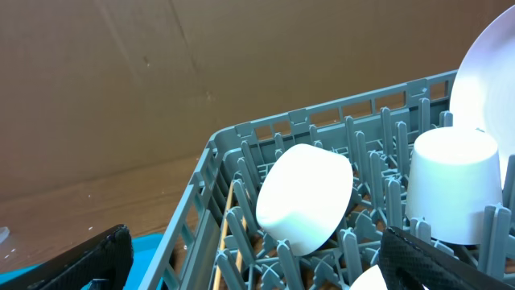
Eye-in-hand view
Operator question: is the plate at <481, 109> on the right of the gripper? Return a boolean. True
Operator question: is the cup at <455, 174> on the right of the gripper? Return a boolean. True
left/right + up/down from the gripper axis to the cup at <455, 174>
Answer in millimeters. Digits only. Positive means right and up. 157, -35
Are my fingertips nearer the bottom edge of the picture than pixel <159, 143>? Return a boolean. True
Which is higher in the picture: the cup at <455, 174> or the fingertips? The cup at <455, 174>
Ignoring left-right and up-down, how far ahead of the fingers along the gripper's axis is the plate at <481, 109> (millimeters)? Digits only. 219
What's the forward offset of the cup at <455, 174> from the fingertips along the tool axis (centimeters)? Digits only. 10.5
